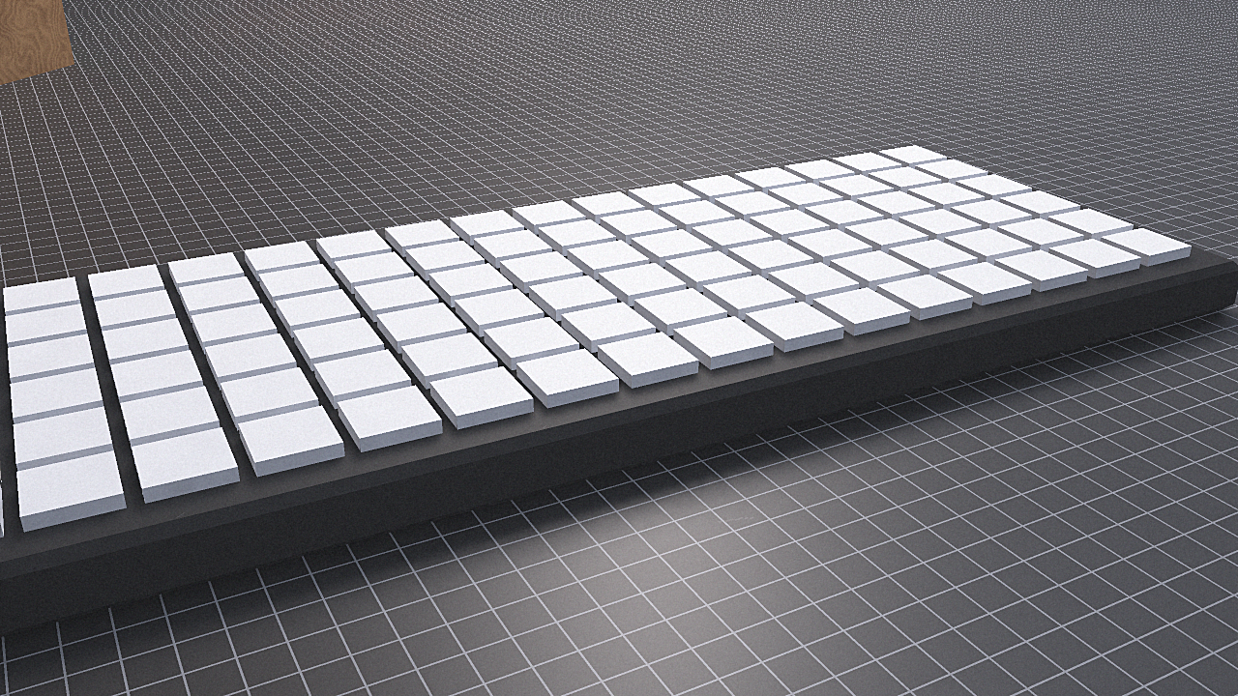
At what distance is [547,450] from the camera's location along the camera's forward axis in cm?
22.3

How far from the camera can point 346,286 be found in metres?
0.288

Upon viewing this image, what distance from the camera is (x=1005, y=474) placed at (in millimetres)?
235

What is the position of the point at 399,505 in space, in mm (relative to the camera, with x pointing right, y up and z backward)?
(-40, -29, -212)

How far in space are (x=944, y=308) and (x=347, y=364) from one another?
0.138m

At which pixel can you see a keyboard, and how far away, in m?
(519, 357), 0.245 m

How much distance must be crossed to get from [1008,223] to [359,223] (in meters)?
0.200

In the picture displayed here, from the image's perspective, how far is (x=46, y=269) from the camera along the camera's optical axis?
0.337 meters

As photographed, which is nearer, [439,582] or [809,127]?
[439,582]

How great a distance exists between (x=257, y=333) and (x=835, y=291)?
5.33 inches

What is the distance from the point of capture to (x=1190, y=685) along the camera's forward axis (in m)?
0.178

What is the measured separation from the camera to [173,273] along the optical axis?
0.288 metres

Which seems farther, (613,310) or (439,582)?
(613,310)

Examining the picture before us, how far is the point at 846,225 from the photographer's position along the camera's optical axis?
32.4cm

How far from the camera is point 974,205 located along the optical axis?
0.337m

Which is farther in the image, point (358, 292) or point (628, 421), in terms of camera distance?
point (358, 292)

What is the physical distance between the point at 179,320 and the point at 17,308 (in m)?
0.037

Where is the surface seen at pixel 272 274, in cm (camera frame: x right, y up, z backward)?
(-8.7, 1.8, -28.8)
